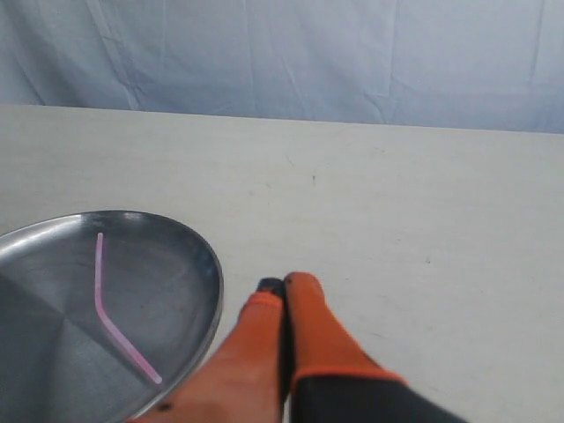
Q: Kindly provide the distance between the spot at <452, 93> and the spot at <392, 25>.
(A) 7.6 cm
(B) 33.9 cm
(C) 16.0 cm
A: C
Q: Of the two, the spot at <348, 195> and the spot at <128, 66>, which one is farther back?
(A) the spot at <128, 66>
(B) the spot at <348, 195>
A: A
Q: Need to know the nearer one: the spot at <451, 243> or the spot at <392, 25>.
(A) the spot at <451, 243>
(B) the spot at <392, 25>
A: A
Q: closer one? the spot at <486, 341> / the spot at <307, 255>
(A) the spot at <307, 255>
(B) the spot at <486, 341>
A: B
Q: Find the distance between the spot at <452, 93> and the camera.
(A) 160.8 cm
(B) 75.9 cm
(C) 35.8 cm
A: B
Q: How distant is the spot at <486, 341> from the spot at <451, 243>?
(A) 12.2 cm
(B) 6.4 cm
A: A
Q: Give me the direct distance from the spot at <128, 66> to the spot at <348, 195>.
(A) 53.1 cm
(B) 36.4 cm
(C) 25.0 cm
(D) 17.1 cm
A: A
